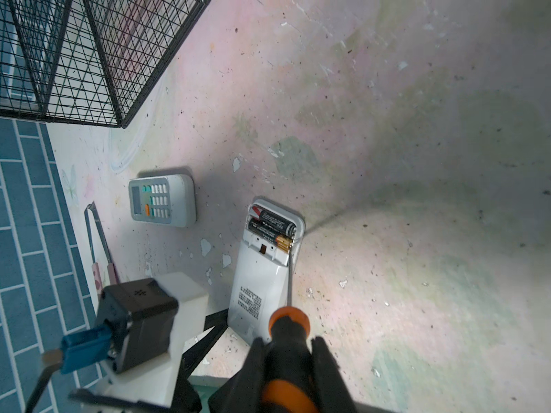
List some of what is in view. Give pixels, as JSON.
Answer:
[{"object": "screwdriver", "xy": [289, 323]}]

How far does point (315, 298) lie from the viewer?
185 millimetres

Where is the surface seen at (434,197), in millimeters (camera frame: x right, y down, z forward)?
(92, -5, 131)

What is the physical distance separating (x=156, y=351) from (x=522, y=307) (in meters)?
0.188

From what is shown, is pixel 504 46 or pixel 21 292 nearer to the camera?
pixel 504 46

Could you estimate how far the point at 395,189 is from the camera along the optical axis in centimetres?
14.2

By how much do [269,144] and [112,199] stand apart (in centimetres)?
35.5

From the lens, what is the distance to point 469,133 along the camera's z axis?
4.67 inches

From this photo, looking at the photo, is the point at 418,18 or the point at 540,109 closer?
the point at 540,109

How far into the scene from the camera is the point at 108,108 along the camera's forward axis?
1.237 feet

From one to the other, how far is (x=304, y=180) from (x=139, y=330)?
133 millimetres

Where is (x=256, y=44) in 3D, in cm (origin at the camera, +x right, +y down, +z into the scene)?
(-1.4, -12.4, 19.7)

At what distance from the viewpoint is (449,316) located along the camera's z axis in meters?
0.130

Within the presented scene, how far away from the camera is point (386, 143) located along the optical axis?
0.143 m

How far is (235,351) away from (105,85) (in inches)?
15.42

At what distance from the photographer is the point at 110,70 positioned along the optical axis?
14.05 inches

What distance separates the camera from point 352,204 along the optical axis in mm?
160

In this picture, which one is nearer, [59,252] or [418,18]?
[418,18]
